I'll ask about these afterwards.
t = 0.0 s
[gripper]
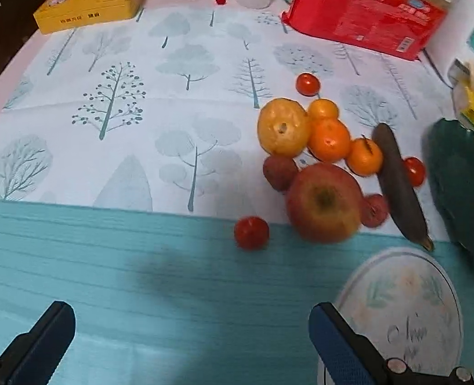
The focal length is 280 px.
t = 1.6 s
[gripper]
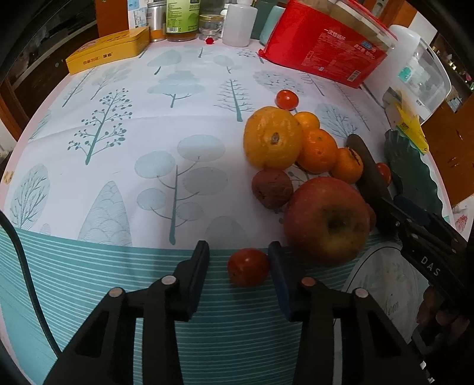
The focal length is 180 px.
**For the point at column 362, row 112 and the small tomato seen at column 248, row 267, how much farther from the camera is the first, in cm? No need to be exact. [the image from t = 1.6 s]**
17 centimetres.

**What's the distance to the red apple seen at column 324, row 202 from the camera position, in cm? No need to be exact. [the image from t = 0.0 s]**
20 centimetres.

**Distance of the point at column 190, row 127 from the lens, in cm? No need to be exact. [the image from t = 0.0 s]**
28 centimetres.

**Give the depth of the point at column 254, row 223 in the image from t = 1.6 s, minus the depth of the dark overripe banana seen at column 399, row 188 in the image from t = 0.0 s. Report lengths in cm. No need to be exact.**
-11 centimetres.

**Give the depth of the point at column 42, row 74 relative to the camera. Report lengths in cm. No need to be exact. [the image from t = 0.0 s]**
30 centimetres.

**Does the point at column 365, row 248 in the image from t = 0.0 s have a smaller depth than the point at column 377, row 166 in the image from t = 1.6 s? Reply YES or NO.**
NO.

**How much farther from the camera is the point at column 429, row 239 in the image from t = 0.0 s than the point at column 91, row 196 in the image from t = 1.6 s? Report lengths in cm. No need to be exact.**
12 centimetres.

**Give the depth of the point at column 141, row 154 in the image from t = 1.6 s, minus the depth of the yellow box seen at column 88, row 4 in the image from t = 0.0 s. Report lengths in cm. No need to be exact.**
-18 centimetres.

